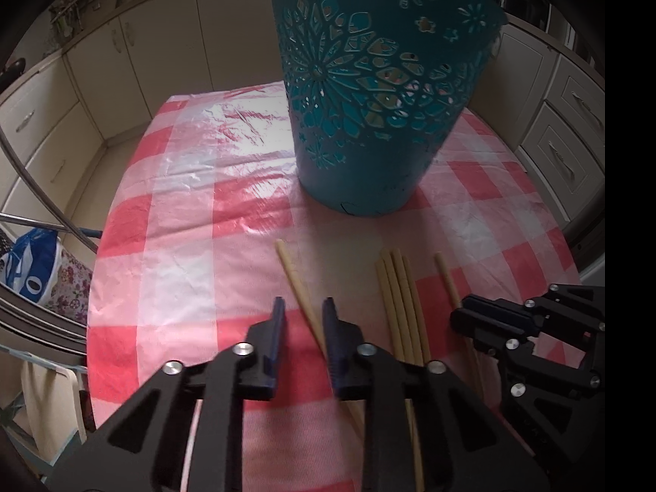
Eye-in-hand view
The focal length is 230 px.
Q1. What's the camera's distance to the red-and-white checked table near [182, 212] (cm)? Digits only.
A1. 16.1

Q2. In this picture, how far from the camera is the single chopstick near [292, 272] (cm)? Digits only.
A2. 14.1

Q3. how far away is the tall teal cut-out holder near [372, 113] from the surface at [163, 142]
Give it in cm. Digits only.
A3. 22.2

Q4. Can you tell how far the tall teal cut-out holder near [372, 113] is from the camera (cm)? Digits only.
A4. 8.8

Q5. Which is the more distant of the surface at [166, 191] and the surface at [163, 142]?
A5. surface at [163, 142]

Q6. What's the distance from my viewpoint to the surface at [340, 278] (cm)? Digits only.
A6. 14.0

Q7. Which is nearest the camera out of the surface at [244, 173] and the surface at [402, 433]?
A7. surface at [402, 433]

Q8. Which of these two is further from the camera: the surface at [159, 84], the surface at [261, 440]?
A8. surface at [159, 84]

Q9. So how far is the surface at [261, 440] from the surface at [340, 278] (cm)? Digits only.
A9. 10.6

